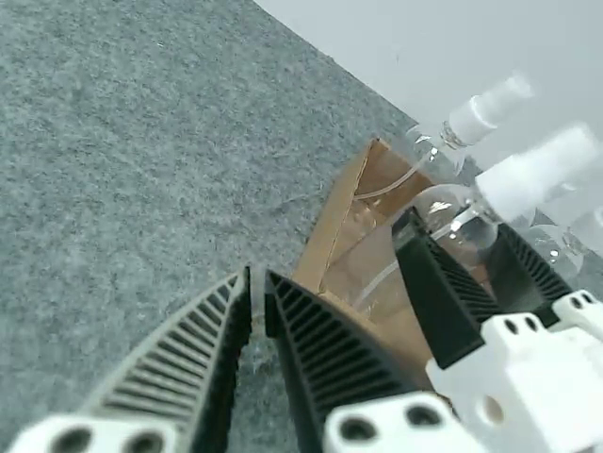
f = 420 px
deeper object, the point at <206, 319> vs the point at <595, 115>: the point at <595, 115>
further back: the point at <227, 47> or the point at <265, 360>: the point at <227, 47>
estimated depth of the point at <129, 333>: 8.0 inches
